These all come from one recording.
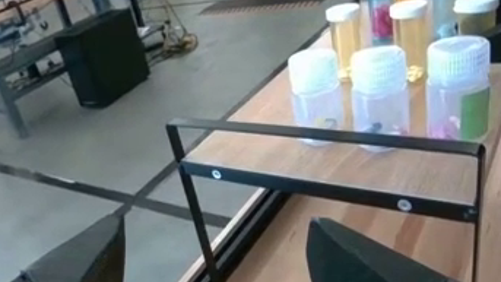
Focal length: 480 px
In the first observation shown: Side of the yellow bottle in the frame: right.
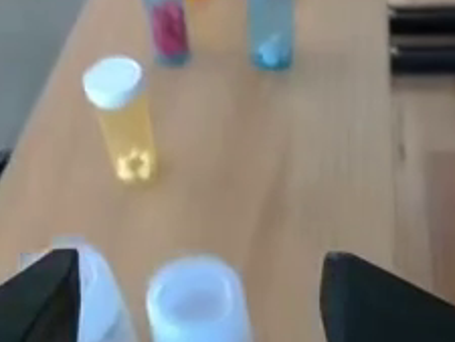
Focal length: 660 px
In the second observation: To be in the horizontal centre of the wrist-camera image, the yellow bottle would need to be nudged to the right.
